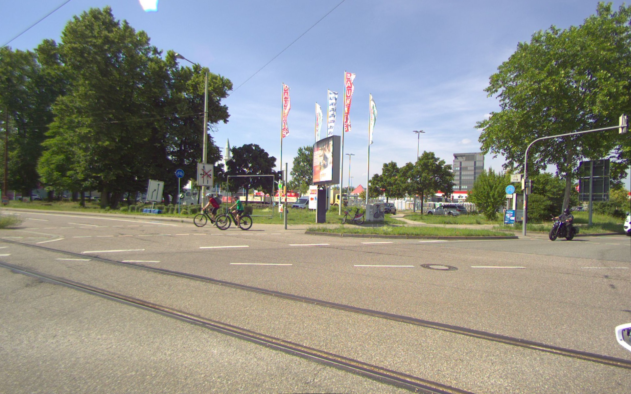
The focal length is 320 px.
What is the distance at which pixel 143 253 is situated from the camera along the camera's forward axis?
337 inches

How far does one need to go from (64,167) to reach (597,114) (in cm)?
5011

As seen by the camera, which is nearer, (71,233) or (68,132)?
(71,233)

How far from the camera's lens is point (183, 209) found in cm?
2490

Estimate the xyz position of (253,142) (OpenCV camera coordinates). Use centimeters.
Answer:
(-871, -746, 4367)

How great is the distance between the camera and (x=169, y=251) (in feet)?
28.9

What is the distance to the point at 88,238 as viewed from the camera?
36.4ft

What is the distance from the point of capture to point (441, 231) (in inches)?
612

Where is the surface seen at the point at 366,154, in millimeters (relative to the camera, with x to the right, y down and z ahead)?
(4891, -4375, 32729)

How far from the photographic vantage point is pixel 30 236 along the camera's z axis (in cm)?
1120

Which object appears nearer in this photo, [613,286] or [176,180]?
[613,286]

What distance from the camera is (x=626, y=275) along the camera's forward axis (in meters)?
7.23

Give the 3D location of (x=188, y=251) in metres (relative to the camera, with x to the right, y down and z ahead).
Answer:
(-3.61, 1.39, 9.03)

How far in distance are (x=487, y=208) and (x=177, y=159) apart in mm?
35336

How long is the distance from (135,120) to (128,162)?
6311 mm

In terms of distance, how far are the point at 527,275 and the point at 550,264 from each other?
7.39 ft

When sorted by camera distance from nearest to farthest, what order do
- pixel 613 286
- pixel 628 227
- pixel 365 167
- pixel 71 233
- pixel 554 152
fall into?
pixel 613 286, pixel 71 233, pixel 628 227, pixel 554 152, pixel 365 167

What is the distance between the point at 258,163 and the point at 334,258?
3525 cm

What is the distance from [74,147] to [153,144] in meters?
8.02

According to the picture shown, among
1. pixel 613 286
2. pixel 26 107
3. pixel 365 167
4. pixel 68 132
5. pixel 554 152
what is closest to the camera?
pixel 613 286

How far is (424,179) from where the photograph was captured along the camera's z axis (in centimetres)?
3460

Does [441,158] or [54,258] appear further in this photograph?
[441,158]

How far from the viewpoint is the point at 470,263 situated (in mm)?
8077
